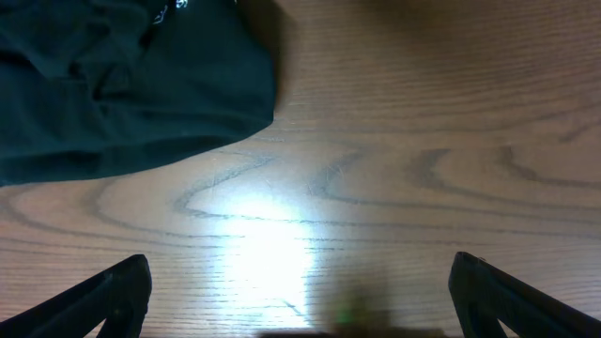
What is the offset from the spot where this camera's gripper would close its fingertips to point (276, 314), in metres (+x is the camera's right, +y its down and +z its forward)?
(-0.022, 0.120, 0.227)

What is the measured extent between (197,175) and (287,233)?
0.106m

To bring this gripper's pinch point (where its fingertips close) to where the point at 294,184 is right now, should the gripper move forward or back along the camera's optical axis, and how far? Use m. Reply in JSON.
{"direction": "forward", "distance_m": 0.199}

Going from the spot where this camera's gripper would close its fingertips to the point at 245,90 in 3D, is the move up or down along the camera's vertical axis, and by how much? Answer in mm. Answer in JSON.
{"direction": "up", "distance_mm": 101}

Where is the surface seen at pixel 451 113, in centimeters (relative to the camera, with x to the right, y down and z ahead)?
(13.8, -4.9, 27.3)

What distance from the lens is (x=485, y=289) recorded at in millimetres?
76

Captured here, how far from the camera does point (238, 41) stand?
24.6cm

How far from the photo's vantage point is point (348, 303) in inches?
12.37

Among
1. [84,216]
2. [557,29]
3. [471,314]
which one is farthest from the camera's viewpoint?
[84,216]

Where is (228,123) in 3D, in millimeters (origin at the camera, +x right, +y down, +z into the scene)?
(-61, -39, 269)

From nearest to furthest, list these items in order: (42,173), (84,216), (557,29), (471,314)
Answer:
1. (471,314)
2. (557,29)
3. (42,173)
4. (84,216)

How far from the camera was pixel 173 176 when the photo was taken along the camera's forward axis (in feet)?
0.984

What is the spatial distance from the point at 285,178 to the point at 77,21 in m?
0.228

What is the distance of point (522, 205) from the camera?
11.18 inches

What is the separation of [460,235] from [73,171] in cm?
37.7

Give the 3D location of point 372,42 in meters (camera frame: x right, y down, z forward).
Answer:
(0.065, -0.109, 0.266)

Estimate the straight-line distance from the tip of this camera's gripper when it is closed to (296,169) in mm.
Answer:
199

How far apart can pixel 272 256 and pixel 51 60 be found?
268 mm

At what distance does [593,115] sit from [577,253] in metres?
0.130

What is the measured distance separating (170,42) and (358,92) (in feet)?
0.546

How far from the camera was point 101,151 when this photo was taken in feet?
0.943

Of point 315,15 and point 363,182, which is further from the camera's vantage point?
point 363,182

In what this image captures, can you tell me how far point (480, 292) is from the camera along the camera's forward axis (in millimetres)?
78

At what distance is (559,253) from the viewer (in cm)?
29.1

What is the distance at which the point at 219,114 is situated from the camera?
26.6cm

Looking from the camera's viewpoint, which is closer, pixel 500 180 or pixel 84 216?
pixel 500 180

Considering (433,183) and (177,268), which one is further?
(177,268)
